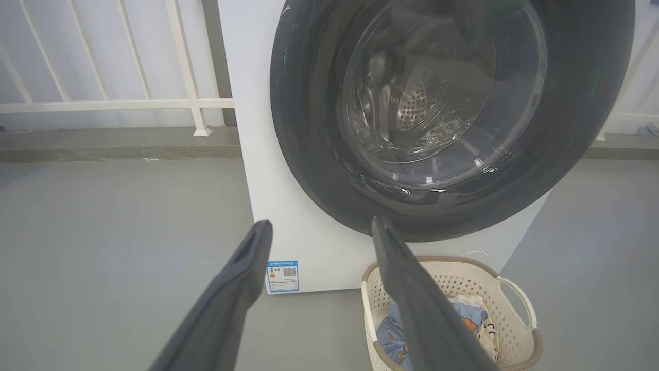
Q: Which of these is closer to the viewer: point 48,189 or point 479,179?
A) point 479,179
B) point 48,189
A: A
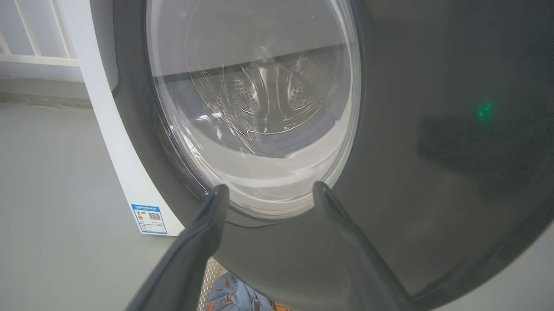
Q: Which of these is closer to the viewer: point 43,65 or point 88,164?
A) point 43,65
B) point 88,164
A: B
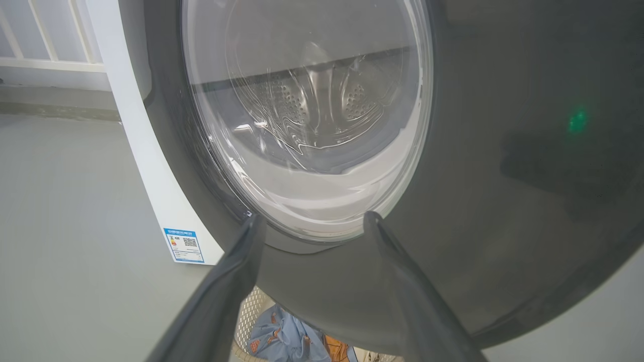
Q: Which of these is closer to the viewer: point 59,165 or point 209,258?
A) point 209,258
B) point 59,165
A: A
